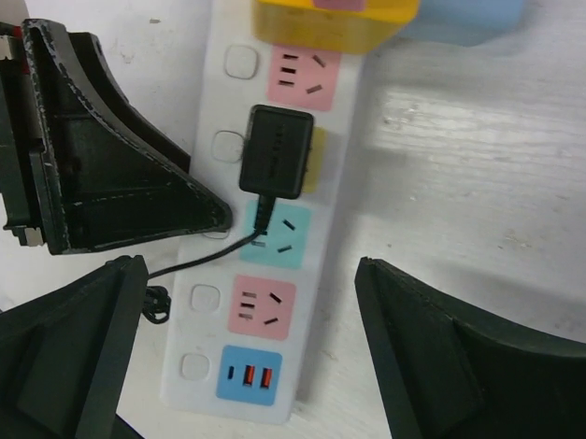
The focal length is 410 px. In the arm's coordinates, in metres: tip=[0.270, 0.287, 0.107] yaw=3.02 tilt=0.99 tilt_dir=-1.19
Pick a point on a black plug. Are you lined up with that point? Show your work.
Black plug: at (276, 151)
Where the gripper would land if lowered vertically: (356, 238)
Gap right in the image ≈ 0.002 m
Gap up in the image ≈ 0.043 m
Image right, in the arm's axes = (cos(yaw), sin(yaw)) = (cos(3.02), sin(3.02)) = (-0.993, 0.121)
Image up, in the arm's axes = (-sin(yaw), cos(yaw)) = (-0.121, -0.993)
Move = gap right · image right + gap up · image up = 0.002 · (-0.993, 0.121) + 0.043 · (-0.121, -0.993) = (-0.007, -0.042) m
New position = tip + move = (0.270, 0.287) + (-0.007, -0.042) = (0.263, 0.245) m
Distance to move = √((-0.007)² + (-0.042)²) = 0.043 m
Lined up (within 0.02 m)? 0.043 ≥ 0.02, so no
